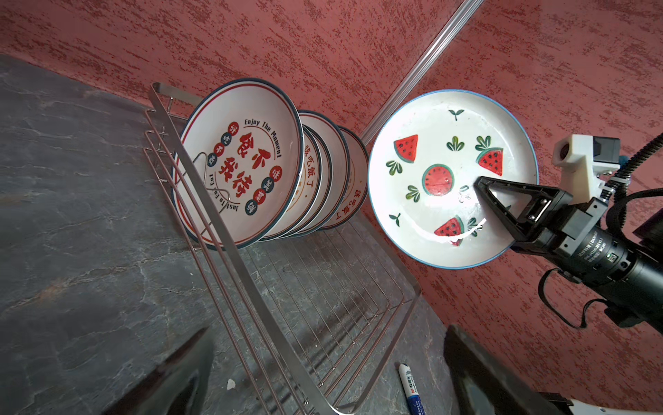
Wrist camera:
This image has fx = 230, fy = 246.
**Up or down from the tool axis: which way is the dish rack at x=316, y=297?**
down

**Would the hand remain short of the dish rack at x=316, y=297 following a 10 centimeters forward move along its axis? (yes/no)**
Yes.

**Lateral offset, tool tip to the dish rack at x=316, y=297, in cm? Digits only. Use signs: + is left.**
1.7

